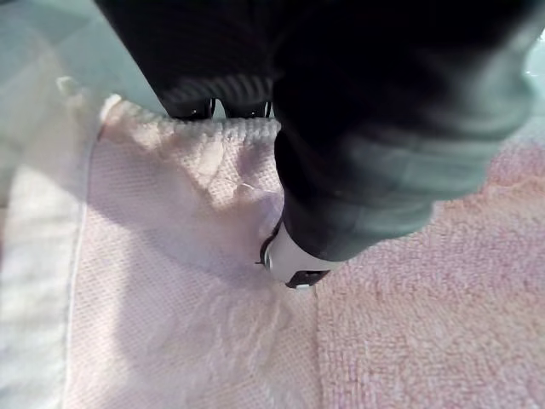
depth reading for point (134, 310) (inches) = 4.4
point (397, 230) vs the towel seen at (170, 298) closest = point (397, 230)
point (16, 347) depth value (inches) = 3.9
